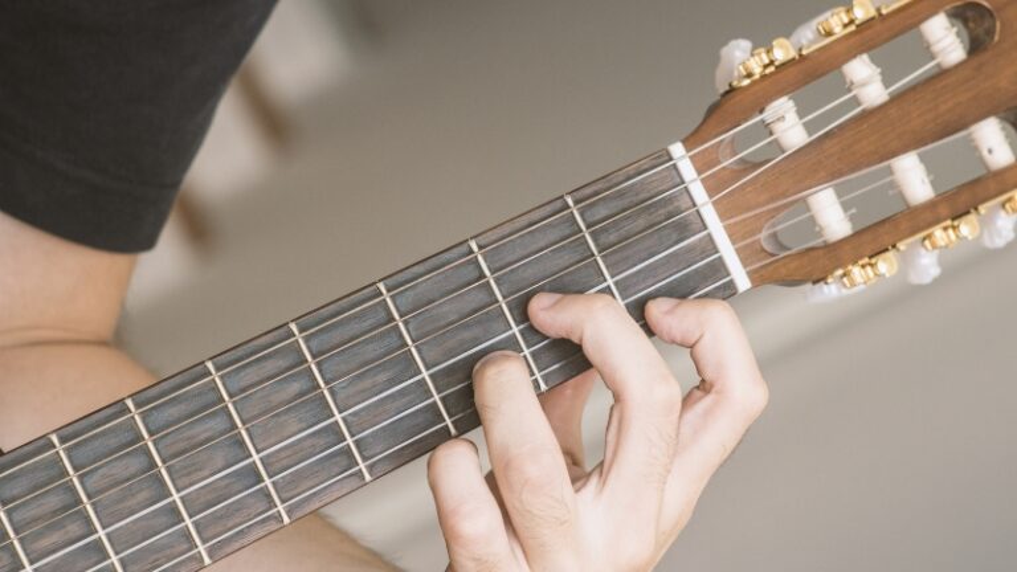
Prompt: What depth does the camera see the fret at <168, 483> at? Tell me briefly.
Response: Roughly 54.2 centimeters from the viewpoint.

Prompt: how long the fret at <168, 483> in real life
Answer in a sentence.
Response: It comes to about 5.8 centimeters.

